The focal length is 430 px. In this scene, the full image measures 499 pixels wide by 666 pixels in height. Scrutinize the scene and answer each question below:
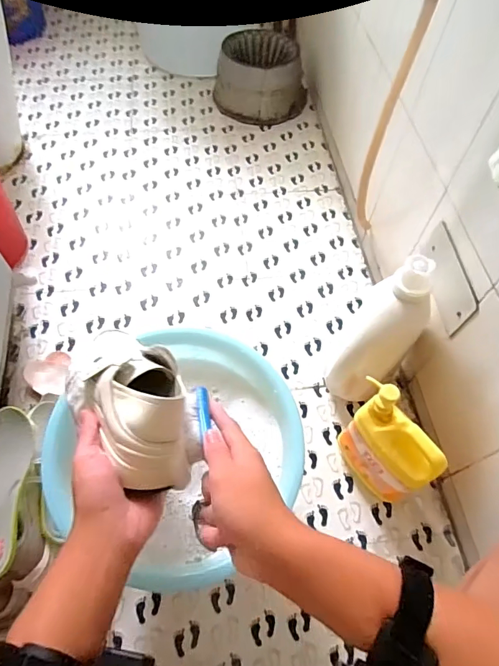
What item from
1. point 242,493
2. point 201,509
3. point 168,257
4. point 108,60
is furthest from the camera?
point 108,60

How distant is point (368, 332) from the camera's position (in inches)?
28.09

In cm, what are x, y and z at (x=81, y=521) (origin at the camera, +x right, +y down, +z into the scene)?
(-13.5, 15.1, 34.3)

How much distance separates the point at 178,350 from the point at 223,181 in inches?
27.61

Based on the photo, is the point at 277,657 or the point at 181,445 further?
the point at 277,657

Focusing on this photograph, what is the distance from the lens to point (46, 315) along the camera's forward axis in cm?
99.0

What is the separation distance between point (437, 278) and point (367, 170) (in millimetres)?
239

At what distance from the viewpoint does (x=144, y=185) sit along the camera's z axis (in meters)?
1.199

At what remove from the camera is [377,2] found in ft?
2.941

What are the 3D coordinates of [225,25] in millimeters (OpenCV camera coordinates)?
(-78, -999, 1386)

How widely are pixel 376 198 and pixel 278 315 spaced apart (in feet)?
1.144

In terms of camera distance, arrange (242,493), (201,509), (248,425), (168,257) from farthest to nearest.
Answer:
(168,257) → (248,425) → (201,509) → (242,493)

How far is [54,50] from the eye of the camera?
1.521 m

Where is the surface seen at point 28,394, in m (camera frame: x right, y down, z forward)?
(-0.456, 0.126, 0.880)

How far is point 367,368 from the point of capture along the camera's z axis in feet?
2.485

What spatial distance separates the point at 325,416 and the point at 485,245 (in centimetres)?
43.8

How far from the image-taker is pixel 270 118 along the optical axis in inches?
52.74

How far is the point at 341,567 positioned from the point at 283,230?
3.123 feet

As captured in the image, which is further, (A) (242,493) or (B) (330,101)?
(B) (330,101)

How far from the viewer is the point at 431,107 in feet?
2.406

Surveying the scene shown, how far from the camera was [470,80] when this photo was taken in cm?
62.4

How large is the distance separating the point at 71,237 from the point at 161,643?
3.013 feet

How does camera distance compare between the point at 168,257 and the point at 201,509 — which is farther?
the point at 168,257
